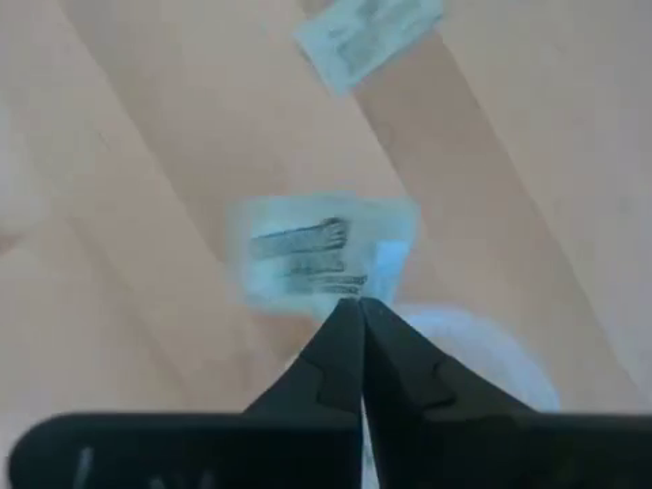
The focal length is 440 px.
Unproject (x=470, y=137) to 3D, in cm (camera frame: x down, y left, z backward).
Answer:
(-4.9, -6.6, -20.3)

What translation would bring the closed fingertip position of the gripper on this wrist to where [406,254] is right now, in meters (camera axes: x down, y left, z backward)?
(-0.014, -0.031, -0.098)

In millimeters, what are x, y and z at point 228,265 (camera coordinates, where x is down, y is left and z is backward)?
(10, 46, -208)

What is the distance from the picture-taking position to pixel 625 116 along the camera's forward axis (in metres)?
0.20

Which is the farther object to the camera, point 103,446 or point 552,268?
point 552,268

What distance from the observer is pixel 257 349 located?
0.21 metres

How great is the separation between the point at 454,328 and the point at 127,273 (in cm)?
15.8

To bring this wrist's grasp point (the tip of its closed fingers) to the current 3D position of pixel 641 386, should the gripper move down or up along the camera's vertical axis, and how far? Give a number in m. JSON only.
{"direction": "down", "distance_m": 0.049}

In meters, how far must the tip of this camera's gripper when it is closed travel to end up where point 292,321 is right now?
0.10

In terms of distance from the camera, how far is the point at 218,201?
205mm

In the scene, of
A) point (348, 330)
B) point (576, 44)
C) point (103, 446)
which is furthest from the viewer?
point (576, 44)

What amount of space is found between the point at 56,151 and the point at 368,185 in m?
0.15

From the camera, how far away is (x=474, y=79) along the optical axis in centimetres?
20.1

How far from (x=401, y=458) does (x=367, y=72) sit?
0.568ft

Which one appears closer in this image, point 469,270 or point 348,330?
point 348,330

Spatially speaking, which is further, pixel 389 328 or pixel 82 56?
pixel 82 56

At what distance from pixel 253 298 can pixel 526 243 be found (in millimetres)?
130

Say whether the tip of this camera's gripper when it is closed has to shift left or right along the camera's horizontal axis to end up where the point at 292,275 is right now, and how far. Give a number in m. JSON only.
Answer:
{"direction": "left", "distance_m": 0.023}

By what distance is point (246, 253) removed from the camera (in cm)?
20.7

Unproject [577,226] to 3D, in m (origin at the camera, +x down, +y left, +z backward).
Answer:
(-0.008, -0.116, -0.206)

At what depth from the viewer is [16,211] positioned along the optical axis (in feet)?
0.67

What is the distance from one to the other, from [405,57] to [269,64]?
62 mm

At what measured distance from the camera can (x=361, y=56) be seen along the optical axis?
0.20 metres

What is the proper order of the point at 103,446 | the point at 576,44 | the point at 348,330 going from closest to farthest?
1. the point at 103,446
2. the point at 348,330
3. the point at 576,44

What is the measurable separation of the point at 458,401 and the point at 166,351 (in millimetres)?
182

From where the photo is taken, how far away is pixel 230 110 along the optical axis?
202 millimetres

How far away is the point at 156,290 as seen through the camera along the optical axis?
0.21 meters
